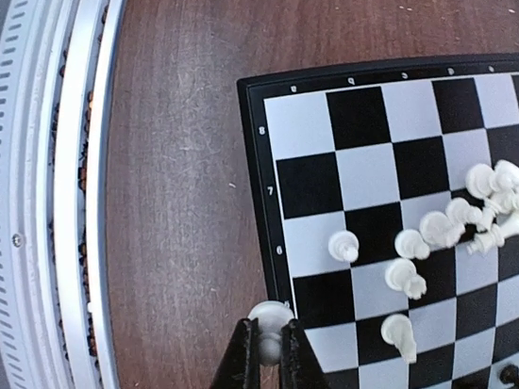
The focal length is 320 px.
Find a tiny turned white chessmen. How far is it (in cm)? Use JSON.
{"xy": [343, 245], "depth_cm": 15.7}
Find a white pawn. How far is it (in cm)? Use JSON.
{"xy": [397, 278], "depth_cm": 15.1}
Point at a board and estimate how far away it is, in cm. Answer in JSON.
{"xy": [359, 148], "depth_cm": 16.3}
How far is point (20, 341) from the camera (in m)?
0.18
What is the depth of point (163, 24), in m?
0.19
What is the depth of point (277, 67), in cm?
18.5
